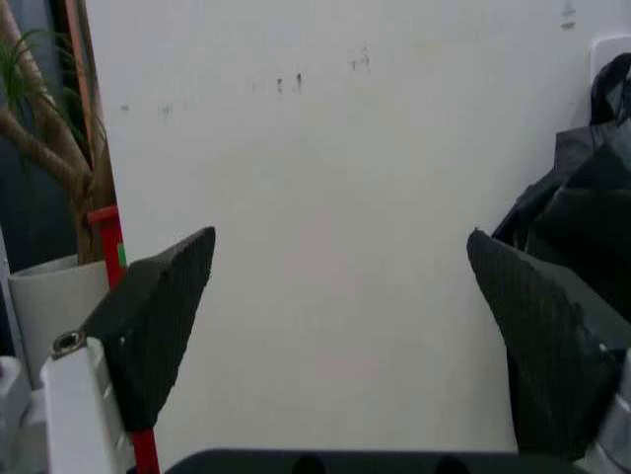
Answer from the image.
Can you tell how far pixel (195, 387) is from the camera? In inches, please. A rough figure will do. That's 22 in.
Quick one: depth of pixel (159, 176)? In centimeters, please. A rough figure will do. Roughly 52 cm.
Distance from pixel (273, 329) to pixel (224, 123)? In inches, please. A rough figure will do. Straight line: 10 in.
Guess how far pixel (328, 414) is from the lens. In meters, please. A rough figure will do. Somewhere near 0.53 m.
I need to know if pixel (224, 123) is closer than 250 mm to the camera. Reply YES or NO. NO
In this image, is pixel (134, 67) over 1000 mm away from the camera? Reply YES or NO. NO
